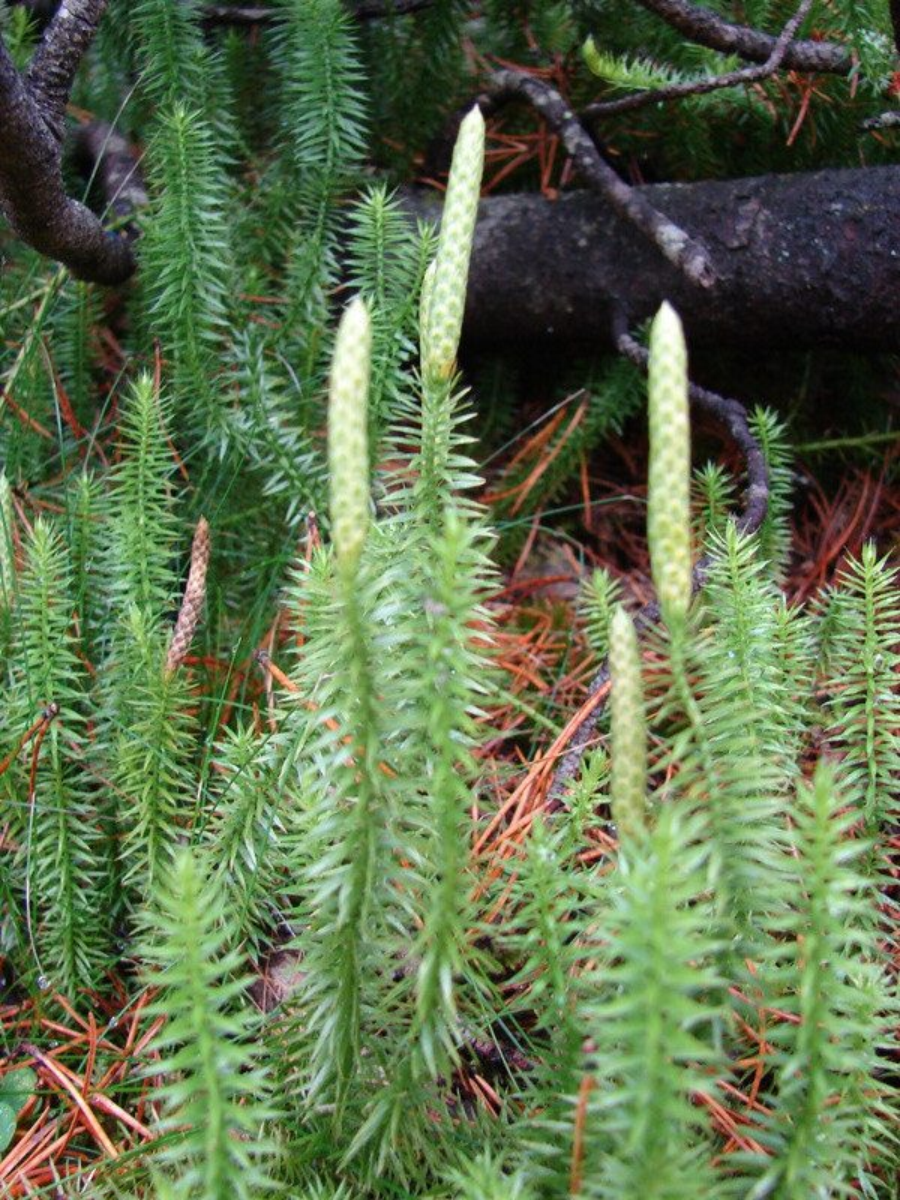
How far does the bare tree branch located at 602,173 lie from the point of view of this shot? Use cm. Round it. Spell it out.
Twenty-five centimetres.

How far is the dried brown cone located at 191,597 from where the picture was taken? Use cm. Round it. Spell it out.
Twenty centimetres.

Depth-wise, which is further back, the surface at 182,263 or the pale green spore cone located at 668,467?
The surface at 182,263.

